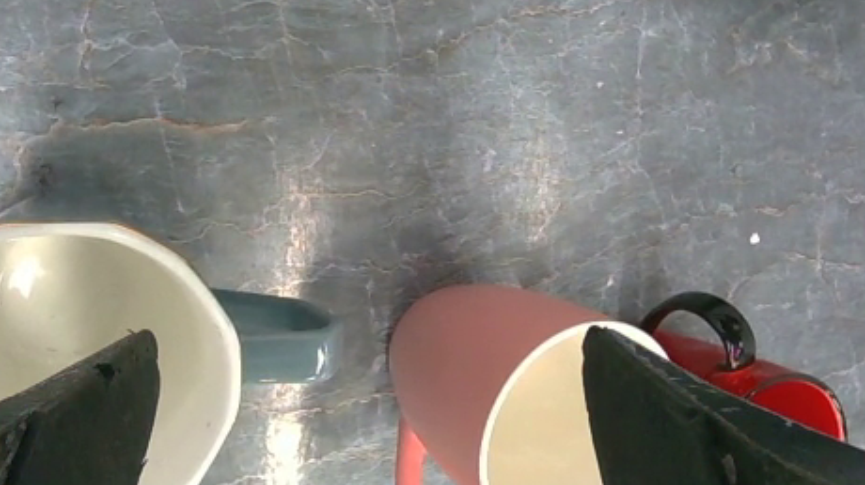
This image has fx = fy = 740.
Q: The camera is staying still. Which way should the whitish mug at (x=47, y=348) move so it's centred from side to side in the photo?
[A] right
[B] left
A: A
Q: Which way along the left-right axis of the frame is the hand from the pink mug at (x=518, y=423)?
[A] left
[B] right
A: A
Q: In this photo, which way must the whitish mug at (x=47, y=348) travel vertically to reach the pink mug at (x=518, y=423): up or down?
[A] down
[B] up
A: A
